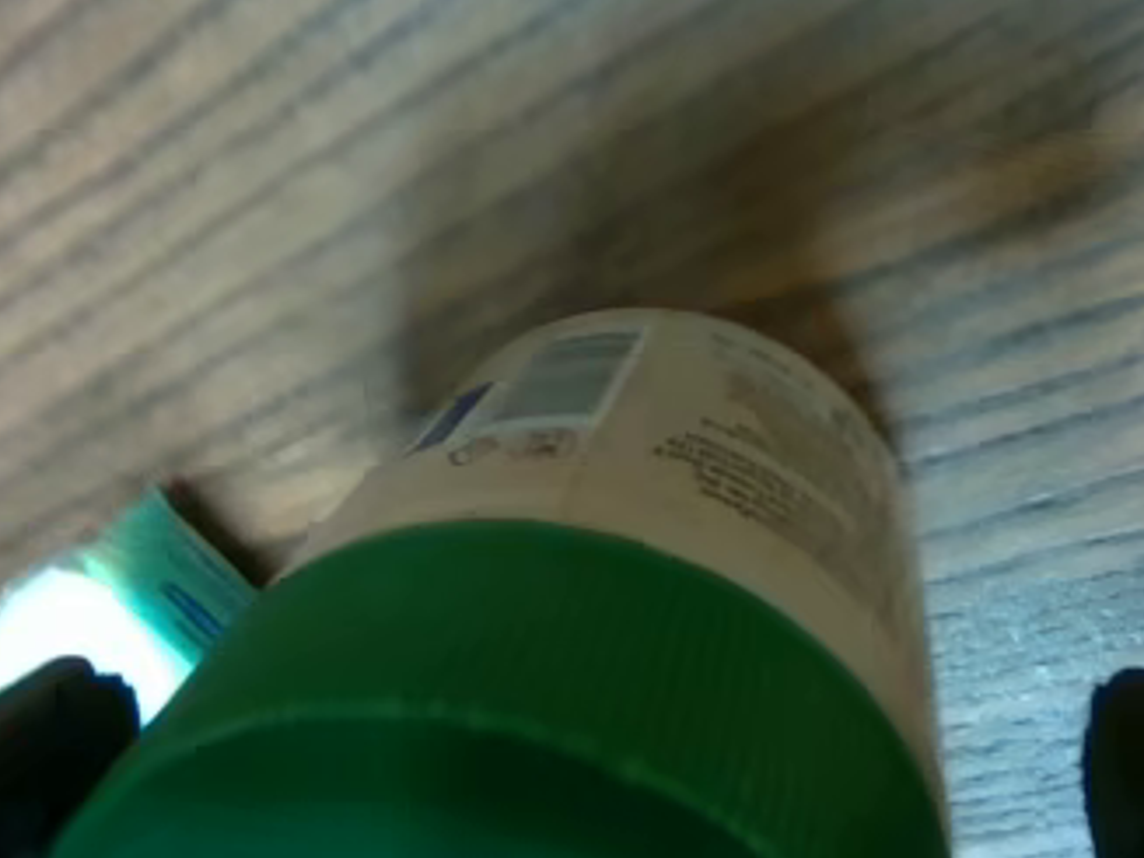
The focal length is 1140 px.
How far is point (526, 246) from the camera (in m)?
0.146
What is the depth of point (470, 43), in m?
0.140
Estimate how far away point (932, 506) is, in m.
0.146
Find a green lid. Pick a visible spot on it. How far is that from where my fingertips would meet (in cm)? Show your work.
Where the fingertips would meet: at (631, 723), depth ≈ 9.5 cm
Green lid: at (509, 737), depth ≈ 6.5 cm
Forward = object depth − fingertip depth = 6.5 − 9.5 = -3.0 cm
Right of the fingertips ≈ -0.7 cm
Down from the fingertips ≈ -1.0 cm
Total distance = √(forward² + right² + down²) = √((-3.0)² + (-0.7)² + (-1.0)²) = 3.2 cm
